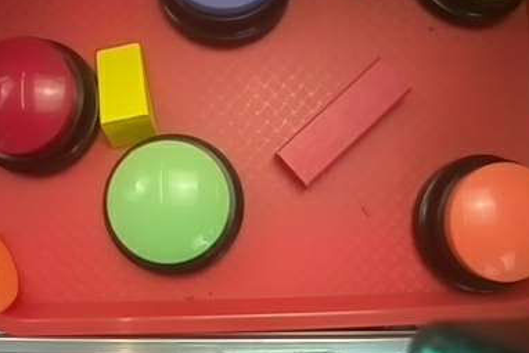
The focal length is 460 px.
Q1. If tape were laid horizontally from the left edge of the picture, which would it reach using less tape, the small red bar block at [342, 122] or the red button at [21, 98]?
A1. the red button

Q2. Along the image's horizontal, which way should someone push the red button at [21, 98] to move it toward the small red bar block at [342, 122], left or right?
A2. right

